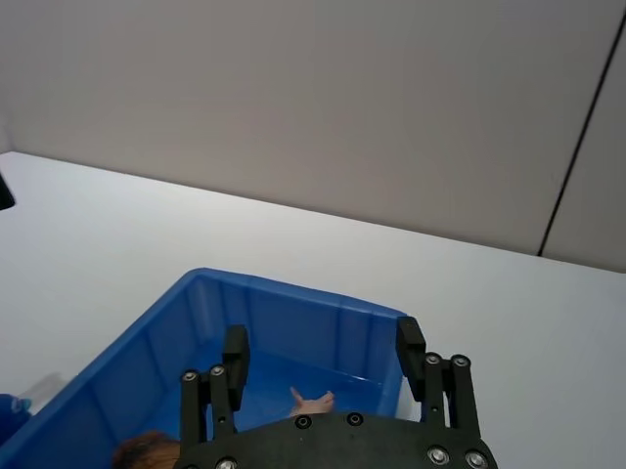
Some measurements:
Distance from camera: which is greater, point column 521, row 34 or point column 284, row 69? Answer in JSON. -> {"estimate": "point column 284, row 69"}
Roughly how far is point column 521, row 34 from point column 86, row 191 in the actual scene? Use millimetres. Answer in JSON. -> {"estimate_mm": 621}
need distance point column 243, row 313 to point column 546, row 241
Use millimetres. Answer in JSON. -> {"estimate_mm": 361}
